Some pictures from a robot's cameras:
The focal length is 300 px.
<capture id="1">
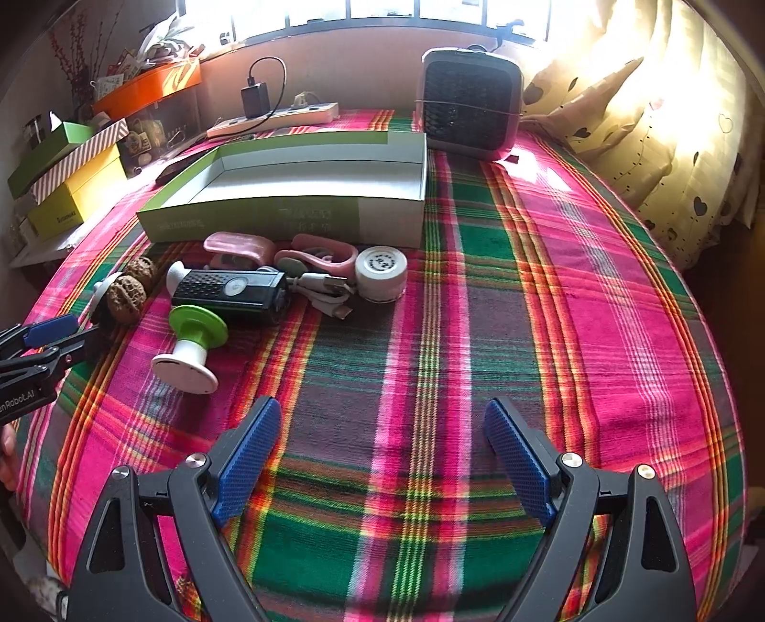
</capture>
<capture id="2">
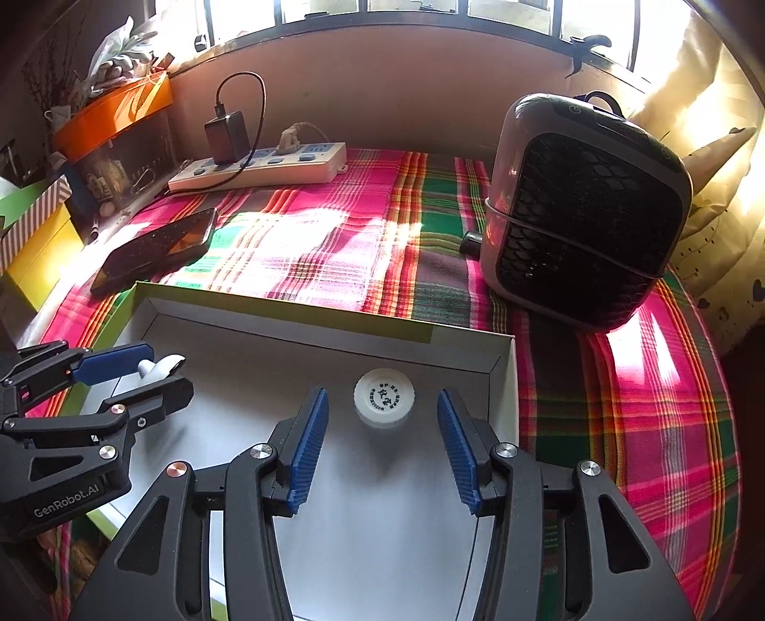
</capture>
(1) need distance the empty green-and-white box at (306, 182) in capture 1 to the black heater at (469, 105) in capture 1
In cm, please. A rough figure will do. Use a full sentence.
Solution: The distance from the empty green-and-white box at (306, 182) in capture 1 to the black heater at (469, 105) in capture 1 is 19 cm.
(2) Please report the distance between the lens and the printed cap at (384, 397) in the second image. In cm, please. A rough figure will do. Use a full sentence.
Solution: The camera sees the printed cap at (384, 397) in the second image at a depth of 12 cm.
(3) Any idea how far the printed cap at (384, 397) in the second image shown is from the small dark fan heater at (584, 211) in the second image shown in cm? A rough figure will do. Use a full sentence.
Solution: The segment joining the printed cap at (384, 397) in the second image shown and the small dark fan heater at (584, 211) in the second image shown has a length of 13 cm.
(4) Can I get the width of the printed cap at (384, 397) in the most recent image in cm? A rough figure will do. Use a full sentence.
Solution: From the image, the width of the printed cap at (384, 397) in the most recent image is estimated at 3 cm.
